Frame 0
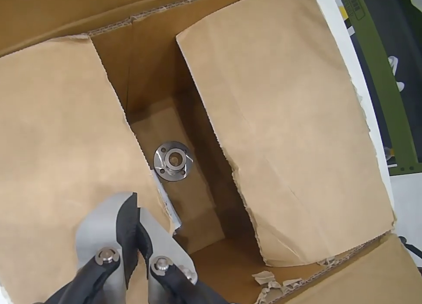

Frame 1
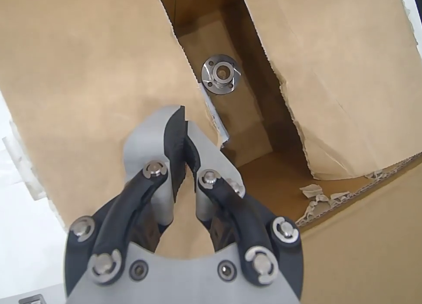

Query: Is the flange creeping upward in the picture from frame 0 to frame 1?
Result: yes
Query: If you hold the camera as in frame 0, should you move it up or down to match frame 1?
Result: down
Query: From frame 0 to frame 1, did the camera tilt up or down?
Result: down
